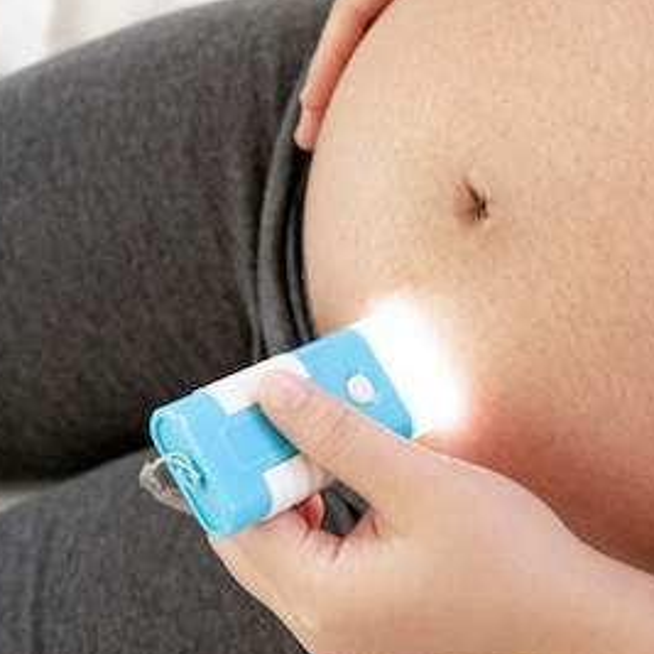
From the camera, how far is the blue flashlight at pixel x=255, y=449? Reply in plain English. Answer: From where the picture was taken, the blue flashlight at pixel x=255, y=449 is about 0.707 metres away.
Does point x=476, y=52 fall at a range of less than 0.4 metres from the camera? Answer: No.
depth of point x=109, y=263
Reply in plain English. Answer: The camera's distance to point x=109, y=263 comes out to 0.943 metres.
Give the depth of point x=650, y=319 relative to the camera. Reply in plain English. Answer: Looking through the camera, point x=650, y=319 is about 0.810 metres away.
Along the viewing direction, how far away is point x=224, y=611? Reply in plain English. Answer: The depth of point x=224, y=611 is 0.867 metres.
